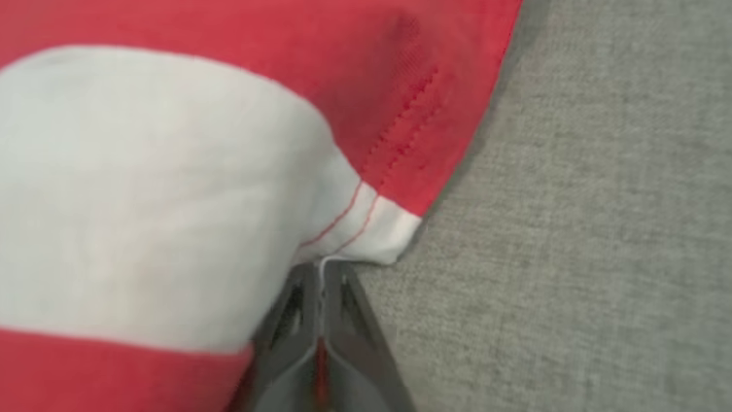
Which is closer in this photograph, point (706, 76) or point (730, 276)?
point (730, 276)

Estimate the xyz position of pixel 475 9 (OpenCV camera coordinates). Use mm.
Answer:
(24, -44, 115)

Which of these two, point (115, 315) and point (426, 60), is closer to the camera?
point (115, 315)

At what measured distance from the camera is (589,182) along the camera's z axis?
0.106 metres

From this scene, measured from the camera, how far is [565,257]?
0.319ft

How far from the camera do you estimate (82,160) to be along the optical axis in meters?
0.060

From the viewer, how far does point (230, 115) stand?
66mm

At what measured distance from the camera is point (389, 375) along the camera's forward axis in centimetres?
7.1

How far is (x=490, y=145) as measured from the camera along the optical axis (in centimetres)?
11.4

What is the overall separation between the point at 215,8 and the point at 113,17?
0.015 metres

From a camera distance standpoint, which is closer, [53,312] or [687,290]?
[53,312]

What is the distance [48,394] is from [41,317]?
0.033 ft

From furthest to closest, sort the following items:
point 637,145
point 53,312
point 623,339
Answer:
point 637,145, point 623,339, point 53,312

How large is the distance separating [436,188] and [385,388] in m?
0.047

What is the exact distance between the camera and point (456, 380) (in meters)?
0.088

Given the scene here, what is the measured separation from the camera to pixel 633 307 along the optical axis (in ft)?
0.298

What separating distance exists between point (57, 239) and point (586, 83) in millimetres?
115

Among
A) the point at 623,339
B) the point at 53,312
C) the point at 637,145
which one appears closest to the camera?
the point at 53,312

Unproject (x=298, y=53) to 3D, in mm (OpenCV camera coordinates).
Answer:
(-10, -23, 73)

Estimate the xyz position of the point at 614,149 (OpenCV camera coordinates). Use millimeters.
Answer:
(52, -12, 109)

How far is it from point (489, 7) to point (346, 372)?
8.8 centimetres

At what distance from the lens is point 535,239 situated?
0.100 metres

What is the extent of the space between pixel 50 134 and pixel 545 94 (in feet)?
0.341
